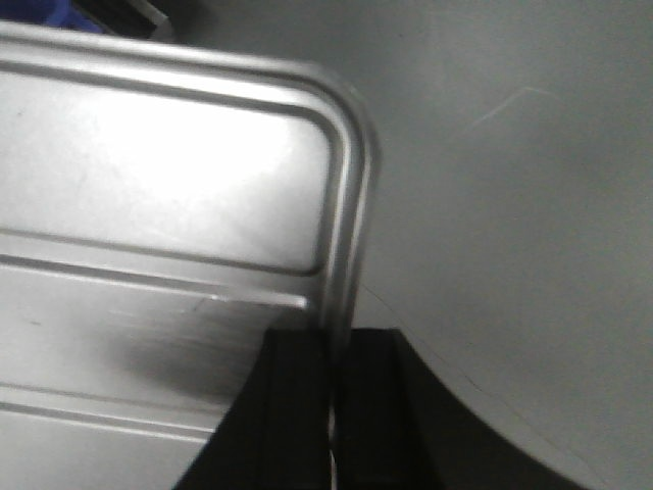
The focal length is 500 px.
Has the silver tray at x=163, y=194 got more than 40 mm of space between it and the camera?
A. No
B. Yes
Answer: B
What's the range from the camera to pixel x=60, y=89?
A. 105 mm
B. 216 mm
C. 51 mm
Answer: A
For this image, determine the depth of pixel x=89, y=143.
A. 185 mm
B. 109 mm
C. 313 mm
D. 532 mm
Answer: B
